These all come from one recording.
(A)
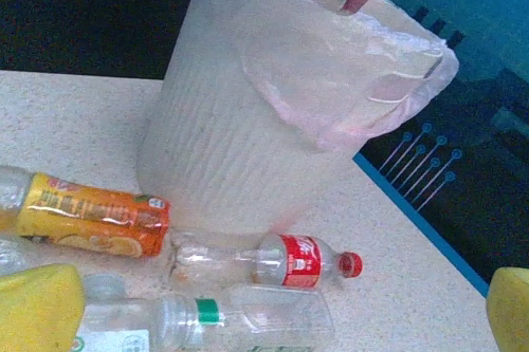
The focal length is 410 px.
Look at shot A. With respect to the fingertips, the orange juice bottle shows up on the left side of the frame.
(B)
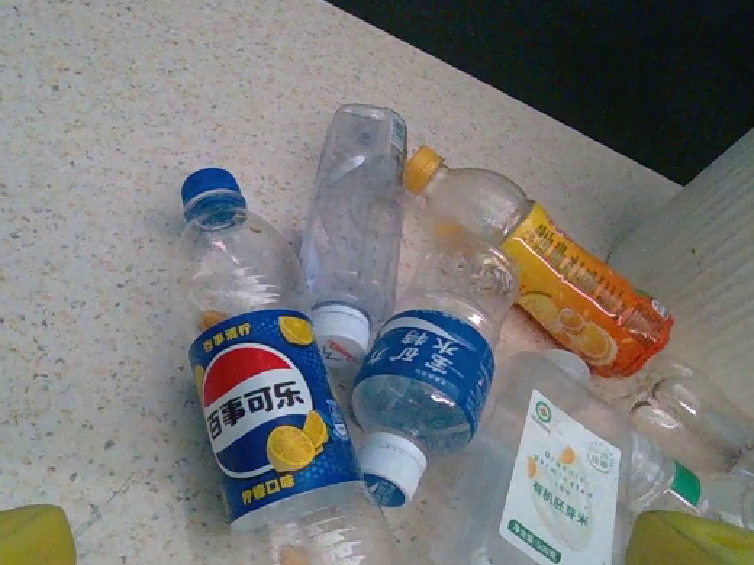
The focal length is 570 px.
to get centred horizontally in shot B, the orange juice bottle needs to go left.
